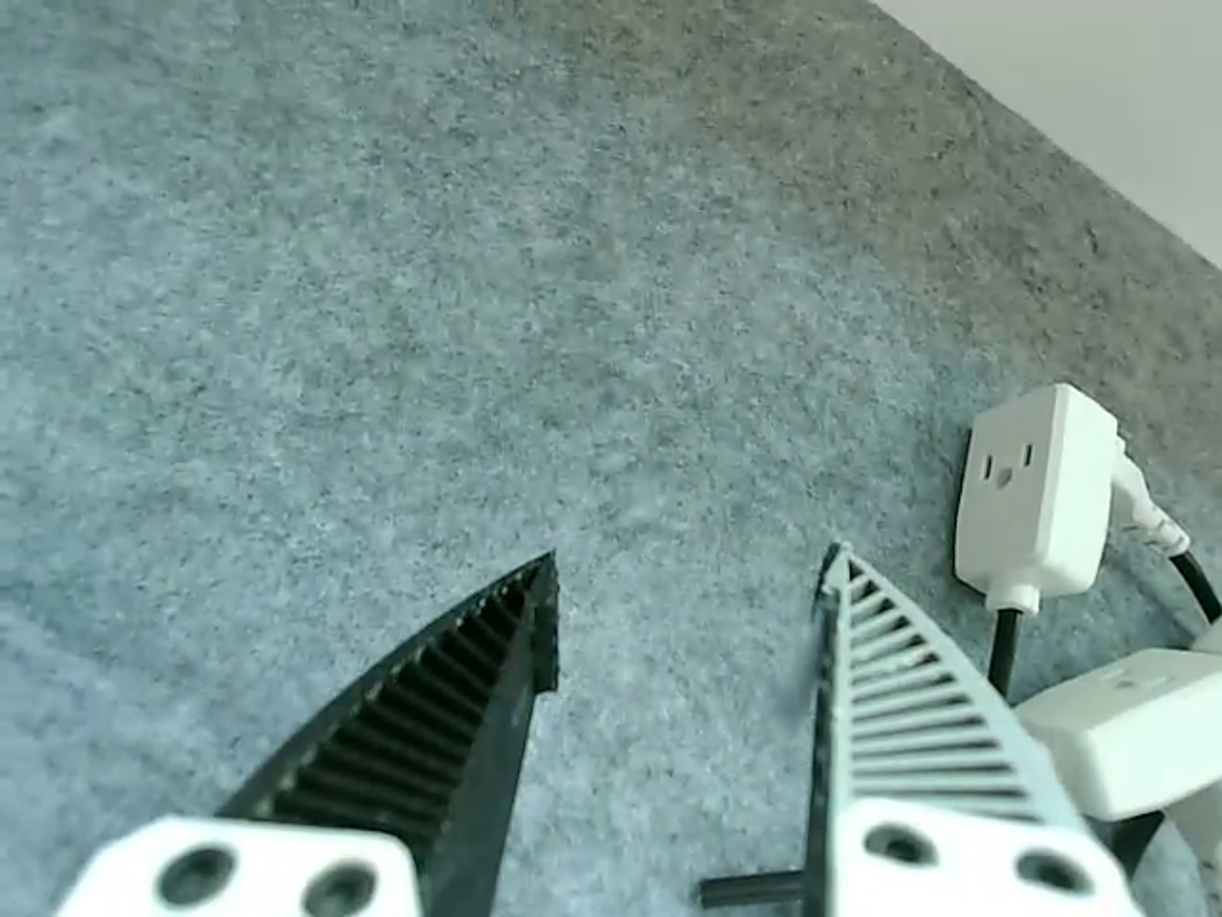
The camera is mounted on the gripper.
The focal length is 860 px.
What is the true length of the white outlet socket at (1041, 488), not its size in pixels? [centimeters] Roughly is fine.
It's about 6cm long.
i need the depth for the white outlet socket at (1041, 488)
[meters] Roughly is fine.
It's 0.21m away.
